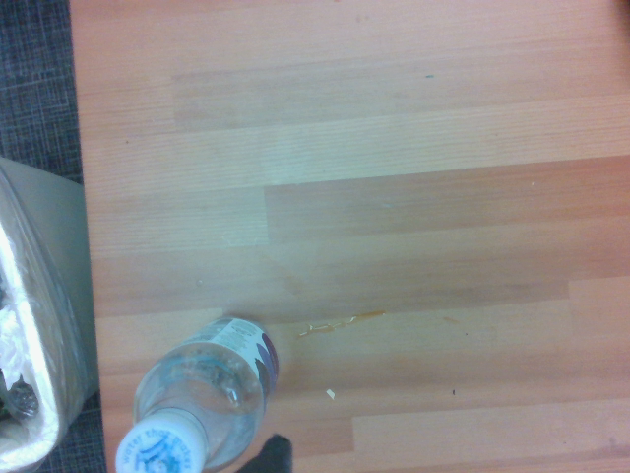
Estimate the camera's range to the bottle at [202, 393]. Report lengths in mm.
That's 280 millimeters.

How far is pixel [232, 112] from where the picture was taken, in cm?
44.3 centimeters.

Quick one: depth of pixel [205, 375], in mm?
Around 292 millimeters.

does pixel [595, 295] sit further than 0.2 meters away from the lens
yes

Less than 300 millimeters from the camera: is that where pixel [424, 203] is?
no

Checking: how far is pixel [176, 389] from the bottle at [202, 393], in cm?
It's about 1.2 centimeters.

